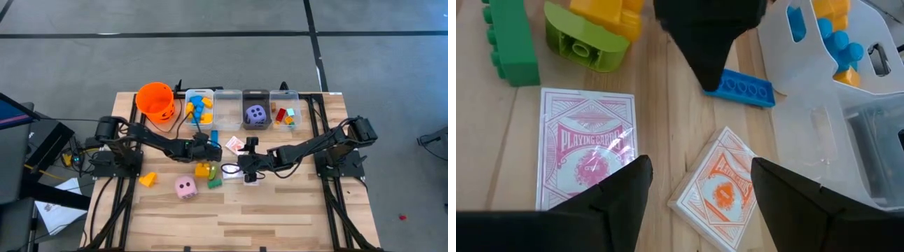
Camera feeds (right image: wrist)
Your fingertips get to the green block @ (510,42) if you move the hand 0.118 m left, 0.055 m up and 0.056 m forward.
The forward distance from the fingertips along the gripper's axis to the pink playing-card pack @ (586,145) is 0.046 m.
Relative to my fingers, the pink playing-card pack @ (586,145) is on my left.
